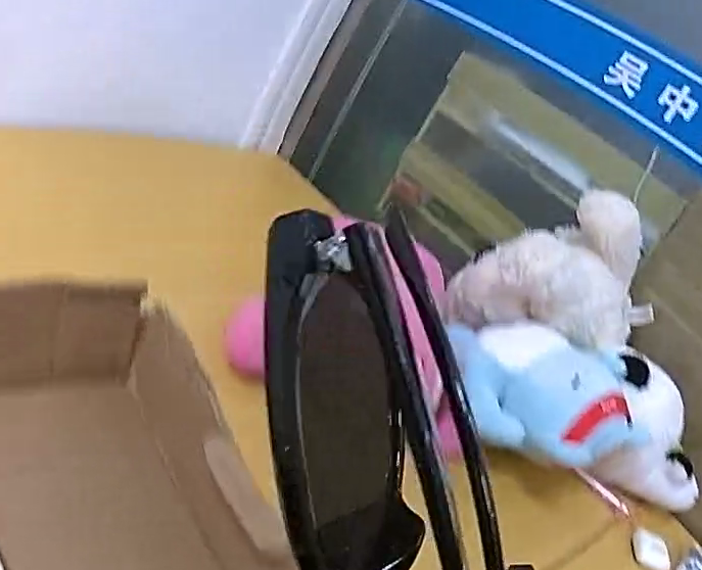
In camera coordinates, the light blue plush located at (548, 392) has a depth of 0.518 meters.
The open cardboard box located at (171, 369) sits 0.404 meters from the camera.
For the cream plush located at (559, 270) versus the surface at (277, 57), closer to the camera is the cream plush located at (559, 270).
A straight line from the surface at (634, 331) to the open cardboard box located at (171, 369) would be 0.545 meters long.
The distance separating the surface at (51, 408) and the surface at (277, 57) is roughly 0.719 meters.
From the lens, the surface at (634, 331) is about 0.701 meters away.
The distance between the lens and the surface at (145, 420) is 0.420 meters.
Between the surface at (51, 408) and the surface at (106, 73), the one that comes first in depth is the surface at (51, 408).
